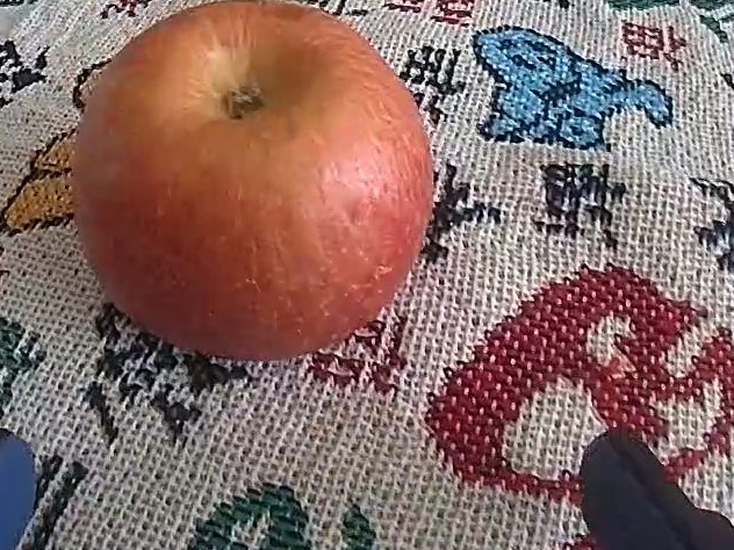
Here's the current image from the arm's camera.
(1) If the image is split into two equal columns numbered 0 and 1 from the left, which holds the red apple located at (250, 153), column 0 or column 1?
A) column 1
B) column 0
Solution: B
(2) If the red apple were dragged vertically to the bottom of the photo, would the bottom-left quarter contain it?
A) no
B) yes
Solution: B
